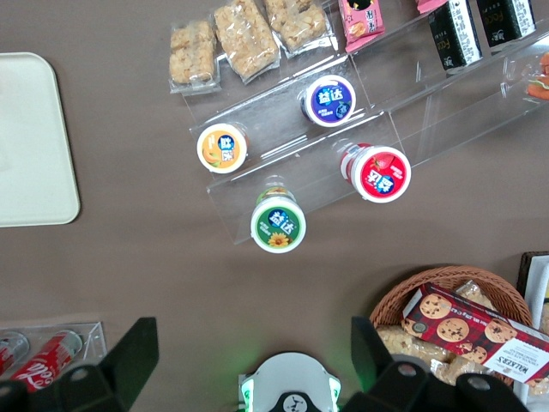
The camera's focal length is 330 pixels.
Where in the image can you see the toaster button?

I can't find the toaster button in this picture.

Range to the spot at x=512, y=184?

Its depth is about 56 cm.

